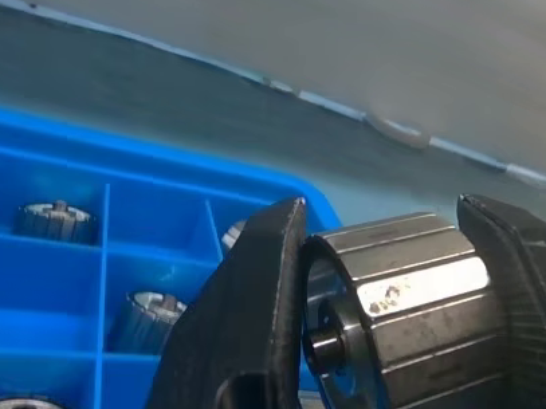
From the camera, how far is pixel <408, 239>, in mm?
79
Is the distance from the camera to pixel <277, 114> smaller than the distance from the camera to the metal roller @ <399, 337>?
no
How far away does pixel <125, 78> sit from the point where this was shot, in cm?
48.0
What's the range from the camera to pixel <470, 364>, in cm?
6.9
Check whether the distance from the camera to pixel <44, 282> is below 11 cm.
no
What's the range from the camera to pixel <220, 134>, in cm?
46.3
